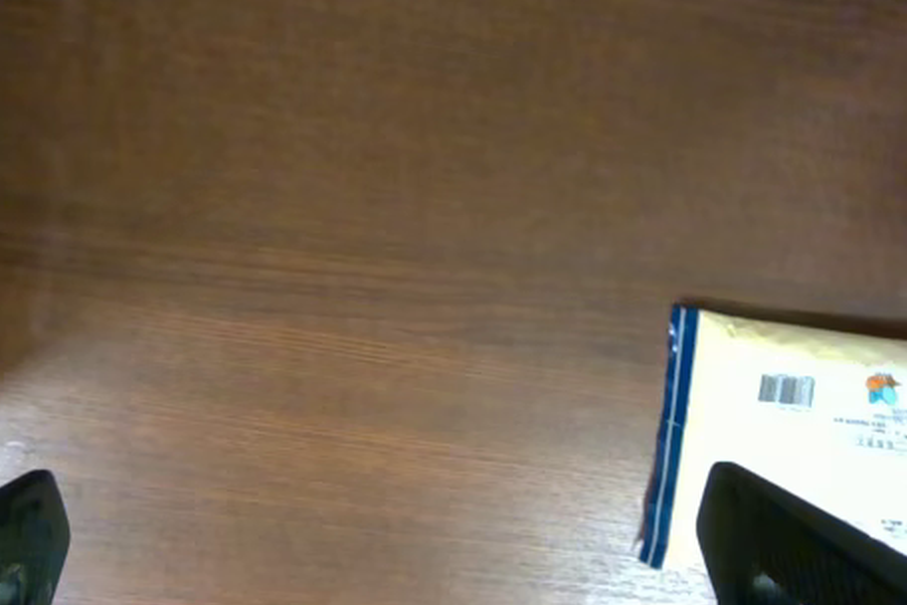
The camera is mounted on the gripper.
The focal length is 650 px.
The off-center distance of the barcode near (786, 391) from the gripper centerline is 0.194 m right.
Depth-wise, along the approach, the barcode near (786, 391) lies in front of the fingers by 0.185 m.
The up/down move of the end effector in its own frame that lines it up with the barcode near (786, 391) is 0.116 m down.
